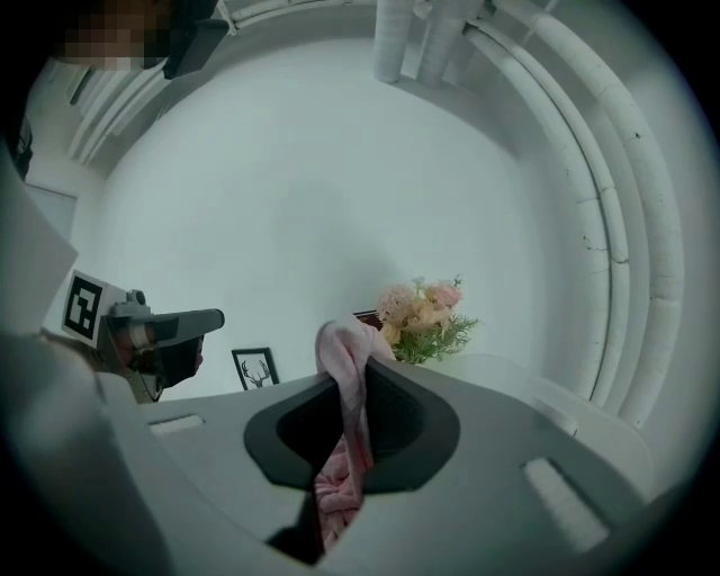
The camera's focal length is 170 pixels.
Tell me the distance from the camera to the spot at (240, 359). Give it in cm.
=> 49.9 centimetres
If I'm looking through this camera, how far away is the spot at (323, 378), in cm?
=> 8.8 centimetres
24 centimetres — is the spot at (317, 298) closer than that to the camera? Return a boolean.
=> False
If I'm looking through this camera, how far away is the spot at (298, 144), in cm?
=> 47.4 centimetres
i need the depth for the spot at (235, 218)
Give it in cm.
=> 48.4 centimetres
